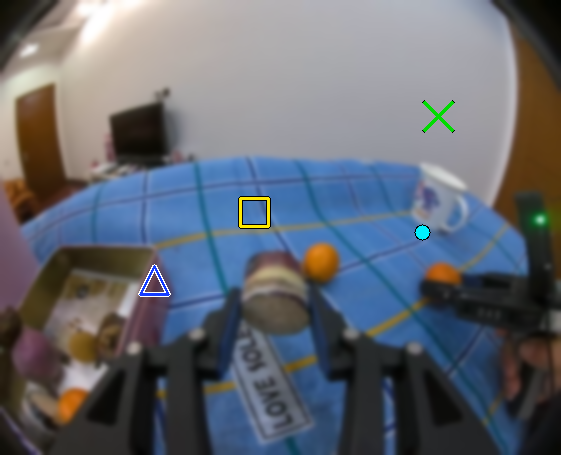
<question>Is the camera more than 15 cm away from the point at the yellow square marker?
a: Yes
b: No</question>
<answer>a</answer>
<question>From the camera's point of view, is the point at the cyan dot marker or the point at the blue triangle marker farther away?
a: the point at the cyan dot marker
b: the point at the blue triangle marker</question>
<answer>a</answer>
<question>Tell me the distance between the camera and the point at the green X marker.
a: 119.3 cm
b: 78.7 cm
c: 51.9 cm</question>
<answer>b</answer>
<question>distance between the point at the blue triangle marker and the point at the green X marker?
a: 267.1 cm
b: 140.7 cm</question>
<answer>b</answer>
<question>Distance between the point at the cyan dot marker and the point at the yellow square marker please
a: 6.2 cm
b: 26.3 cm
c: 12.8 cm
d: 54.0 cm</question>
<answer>b</answer>
